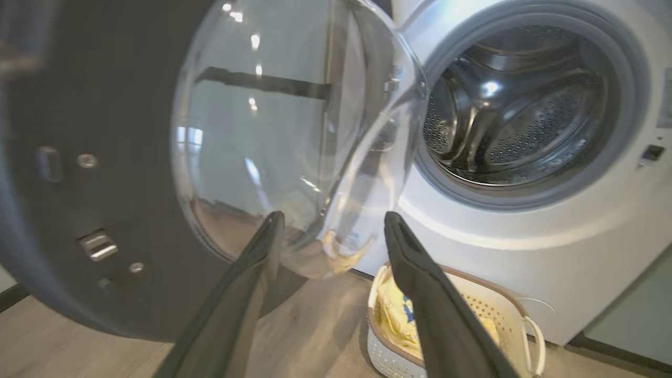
Which one is farther, camera-wise: pixel x=94, y=347 or pixel x=610, y=260? Pixel x=94, y=347 is further away.
How far does pixel x=113, y=350 lie from the point of view of this shot (centimeters)? The depth is 54.4 cm.
need distance pixel x=503, y=324 to pixel x=604, y=356
Report lengths in centimeters. That's roughly 30.0 cm.
Depth reading at pixel x=300, y=309 (centimeters)? Somewhere near 64.8 cm.
Could you figure out which of pixel x=385, y=364 and pixel x=604, y=356 is farther away? Pixel x=604, y=356 is the more distant one.
